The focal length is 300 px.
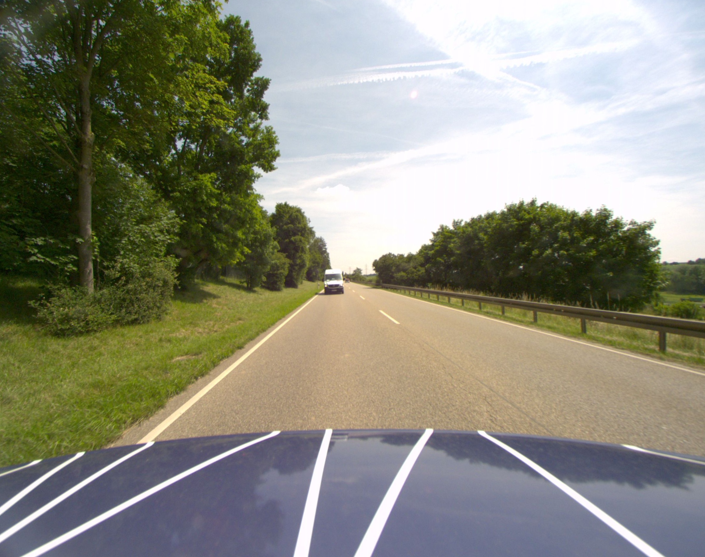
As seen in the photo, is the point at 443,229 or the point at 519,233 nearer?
the point at 519,233

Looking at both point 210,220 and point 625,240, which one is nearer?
point 210,220

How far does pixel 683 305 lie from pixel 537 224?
23.8 m

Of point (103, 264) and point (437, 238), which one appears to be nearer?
point (103, 264)

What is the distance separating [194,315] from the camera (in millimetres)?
12901

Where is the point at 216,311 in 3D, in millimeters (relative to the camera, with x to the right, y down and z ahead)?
(-7217, 1718, 14967)

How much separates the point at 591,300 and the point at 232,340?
23.5 meters

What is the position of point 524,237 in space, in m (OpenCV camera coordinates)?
(14.02, -3.35, 25.90)

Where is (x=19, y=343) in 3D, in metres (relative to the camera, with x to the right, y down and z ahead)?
(-8.08, 1.57, 6.52)

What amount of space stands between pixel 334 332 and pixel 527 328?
21.1 feet

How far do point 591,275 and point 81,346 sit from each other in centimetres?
2642

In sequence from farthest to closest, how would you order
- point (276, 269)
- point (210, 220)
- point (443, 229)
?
point (443, 229)
point (276, 269)
point (210, 220)

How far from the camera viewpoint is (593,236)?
2332 centimetres

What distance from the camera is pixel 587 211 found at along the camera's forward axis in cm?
2314

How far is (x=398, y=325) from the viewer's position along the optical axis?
10.3 meters

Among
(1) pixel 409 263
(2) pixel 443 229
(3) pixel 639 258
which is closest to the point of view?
(3) pixel 639 258

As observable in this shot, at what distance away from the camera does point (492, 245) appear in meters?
28.7

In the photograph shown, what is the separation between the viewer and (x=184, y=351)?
7064 millimetres

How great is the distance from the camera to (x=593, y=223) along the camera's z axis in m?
23.0

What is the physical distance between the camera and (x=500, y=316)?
1386cm

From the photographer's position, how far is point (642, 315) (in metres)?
38.3

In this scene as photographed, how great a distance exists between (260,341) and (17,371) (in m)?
4.85

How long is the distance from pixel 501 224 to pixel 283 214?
3231 centimetres
